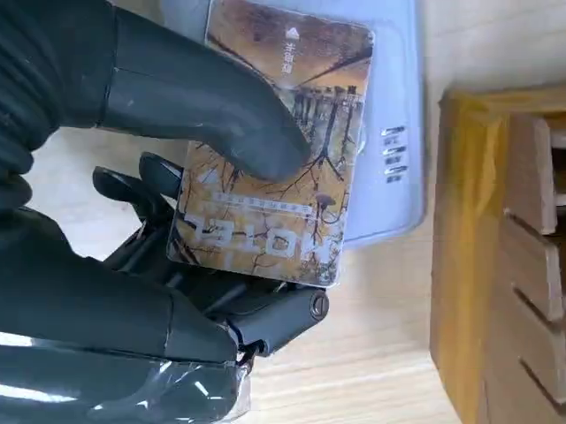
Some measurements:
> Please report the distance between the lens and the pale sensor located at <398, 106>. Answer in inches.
6.8
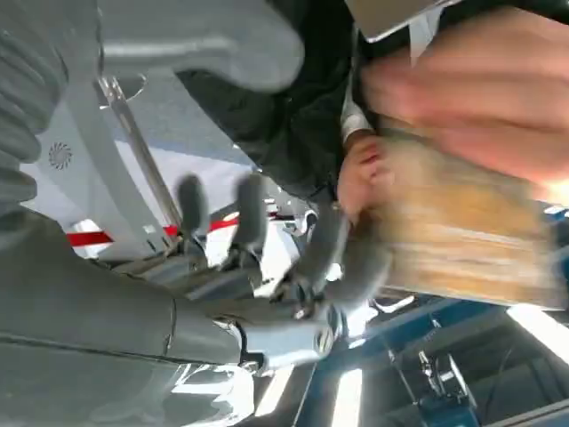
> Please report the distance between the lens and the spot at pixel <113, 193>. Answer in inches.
52.0
